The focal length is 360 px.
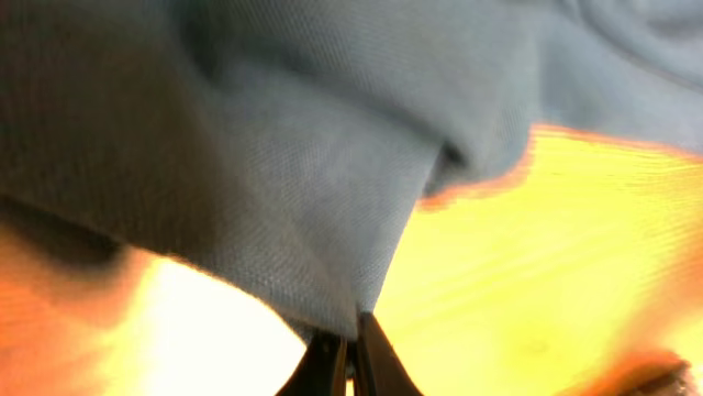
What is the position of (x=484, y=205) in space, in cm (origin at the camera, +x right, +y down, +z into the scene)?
(7.3, 0.3, 19.7)

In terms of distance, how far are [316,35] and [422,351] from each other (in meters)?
0.188

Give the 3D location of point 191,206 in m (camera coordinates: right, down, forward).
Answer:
(-0.053, 0.002, 0.118)

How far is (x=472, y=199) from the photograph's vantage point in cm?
19.1

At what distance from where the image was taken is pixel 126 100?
10.6 cm

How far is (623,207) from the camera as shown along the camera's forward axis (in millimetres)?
257

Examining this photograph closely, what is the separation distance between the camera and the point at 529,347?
0.275 meters

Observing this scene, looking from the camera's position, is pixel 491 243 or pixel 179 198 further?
pixel 491 243

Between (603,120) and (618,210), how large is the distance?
8.2 cm

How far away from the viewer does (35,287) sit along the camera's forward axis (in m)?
0.120

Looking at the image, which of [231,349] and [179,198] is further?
[231,349]

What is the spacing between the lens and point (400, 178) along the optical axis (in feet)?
0.546

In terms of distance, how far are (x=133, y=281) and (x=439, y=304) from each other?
158 mm

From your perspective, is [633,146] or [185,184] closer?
[185,184]

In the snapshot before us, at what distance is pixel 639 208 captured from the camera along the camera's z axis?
26.8 centimetres

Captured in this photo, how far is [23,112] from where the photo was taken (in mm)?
96

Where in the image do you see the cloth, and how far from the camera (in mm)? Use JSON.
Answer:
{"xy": [275, 165], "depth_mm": 140}

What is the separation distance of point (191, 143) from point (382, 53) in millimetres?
77
